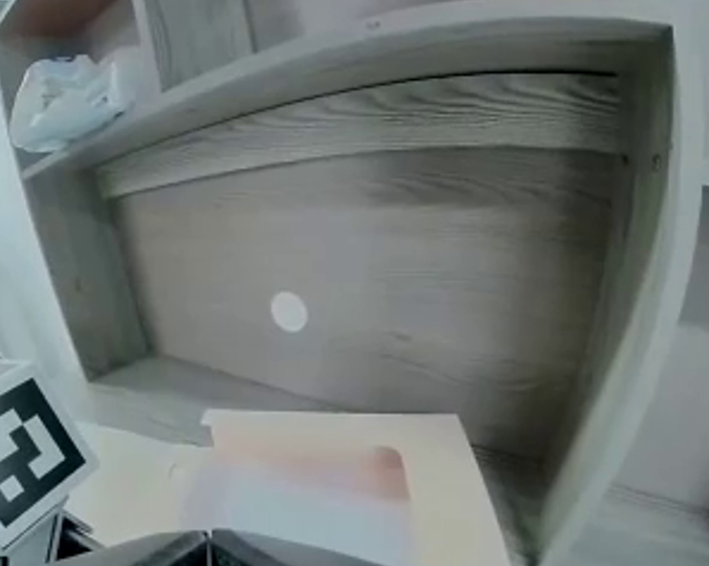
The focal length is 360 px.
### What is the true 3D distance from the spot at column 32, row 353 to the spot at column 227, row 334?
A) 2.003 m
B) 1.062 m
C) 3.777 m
B

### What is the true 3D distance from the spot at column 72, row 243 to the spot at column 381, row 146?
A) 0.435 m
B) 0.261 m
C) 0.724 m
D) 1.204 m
A

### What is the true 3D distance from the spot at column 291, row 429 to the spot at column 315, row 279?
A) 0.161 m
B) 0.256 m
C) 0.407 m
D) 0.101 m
A

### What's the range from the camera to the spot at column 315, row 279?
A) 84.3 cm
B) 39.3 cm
B

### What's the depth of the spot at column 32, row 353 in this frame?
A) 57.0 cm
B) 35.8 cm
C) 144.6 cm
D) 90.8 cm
D

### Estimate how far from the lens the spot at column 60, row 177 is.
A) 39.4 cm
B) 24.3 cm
A

